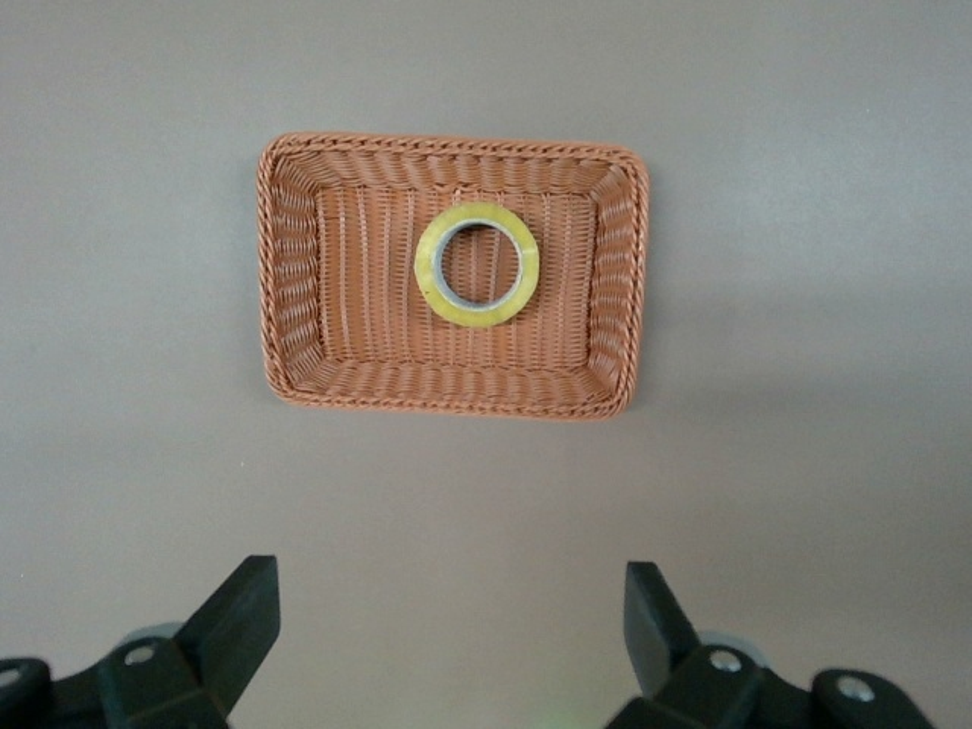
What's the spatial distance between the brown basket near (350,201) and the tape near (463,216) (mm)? around 127 millimetres
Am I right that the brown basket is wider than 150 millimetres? yep
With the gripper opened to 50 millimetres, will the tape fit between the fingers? nope
